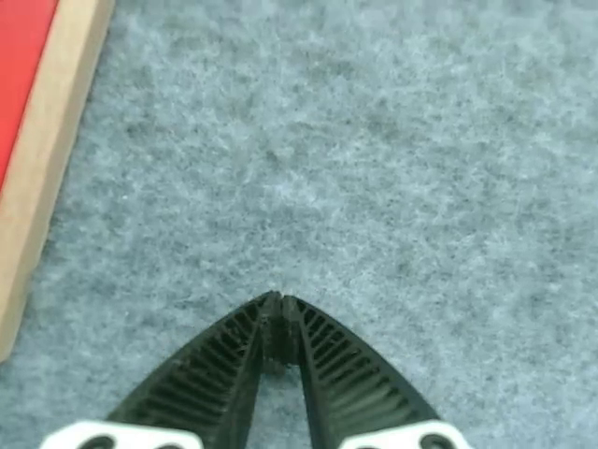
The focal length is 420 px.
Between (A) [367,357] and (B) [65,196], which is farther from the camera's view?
(B) [65,196]

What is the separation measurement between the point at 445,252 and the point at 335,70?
2.46 inches

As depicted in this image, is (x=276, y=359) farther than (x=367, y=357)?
Yes

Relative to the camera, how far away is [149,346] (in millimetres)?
118

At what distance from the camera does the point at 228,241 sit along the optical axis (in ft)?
0.40

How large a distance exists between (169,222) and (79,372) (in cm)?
4.8

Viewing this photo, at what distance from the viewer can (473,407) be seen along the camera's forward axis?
0.12m

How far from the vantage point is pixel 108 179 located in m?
0.12

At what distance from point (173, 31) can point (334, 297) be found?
0.09 meters

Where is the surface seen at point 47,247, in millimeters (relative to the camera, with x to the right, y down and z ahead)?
(-72, 6, 116)

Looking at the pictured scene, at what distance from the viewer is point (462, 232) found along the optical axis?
0.13m

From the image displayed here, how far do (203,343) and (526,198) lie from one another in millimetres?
101

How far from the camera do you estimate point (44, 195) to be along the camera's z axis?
0.11 meters

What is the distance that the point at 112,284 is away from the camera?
0.12 meters

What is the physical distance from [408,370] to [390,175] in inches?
2.27

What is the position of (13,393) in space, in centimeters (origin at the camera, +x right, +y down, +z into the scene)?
(-8.1, 4.6, 11.4)

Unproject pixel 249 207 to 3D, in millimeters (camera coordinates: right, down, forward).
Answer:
(-18, -5, 121)

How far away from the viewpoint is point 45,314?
11.6 cm

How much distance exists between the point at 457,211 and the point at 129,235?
95 millimetres

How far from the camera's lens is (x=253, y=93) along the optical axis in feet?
0.40
